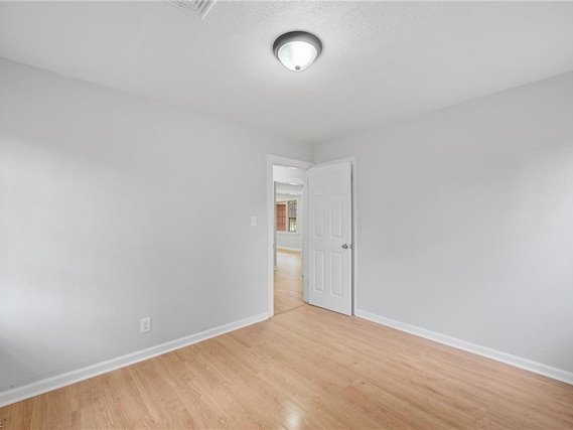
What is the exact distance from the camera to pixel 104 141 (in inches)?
91.5

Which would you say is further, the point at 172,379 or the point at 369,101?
the point at 369,101

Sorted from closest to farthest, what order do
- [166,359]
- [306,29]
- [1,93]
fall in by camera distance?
[306,29]
[1,93]
[166,359]

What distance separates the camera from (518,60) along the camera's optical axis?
76.7 inches

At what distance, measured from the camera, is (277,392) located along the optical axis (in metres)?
2.01

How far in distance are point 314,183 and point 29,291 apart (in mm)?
3238

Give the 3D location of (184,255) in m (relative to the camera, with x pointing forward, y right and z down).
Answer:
(2.78, -1.05, 0.42)

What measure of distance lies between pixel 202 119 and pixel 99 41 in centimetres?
122

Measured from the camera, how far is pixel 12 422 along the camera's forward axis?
1.74 m

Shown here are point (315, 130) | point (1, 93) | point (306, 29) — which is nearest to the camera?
point (306, 29)

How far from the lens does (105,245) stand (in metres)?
2.31

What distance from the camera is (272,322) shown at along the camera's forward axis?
3.36m

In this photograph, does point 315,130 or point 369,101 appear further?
point 315,130

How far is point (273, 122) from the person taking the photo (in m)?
3.23

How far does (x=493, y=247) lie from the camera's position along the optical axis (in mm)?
2456

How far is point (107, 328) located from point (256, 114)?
8.26ft

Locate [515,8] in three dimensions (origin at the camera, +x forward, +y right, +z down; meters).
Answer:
(1.47, 1.27, -1.15)

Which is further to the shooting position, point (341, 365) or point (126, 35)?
point (341, 365)

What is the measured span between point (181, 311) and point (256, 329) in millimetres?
898

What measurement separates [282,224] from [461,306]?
8738mm

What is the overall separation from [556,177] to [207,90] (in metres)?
3.04

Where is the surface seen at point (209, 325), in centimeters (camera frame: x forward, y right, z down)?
(295, -84, 122)

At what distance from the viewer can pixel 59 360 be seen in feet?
6.91
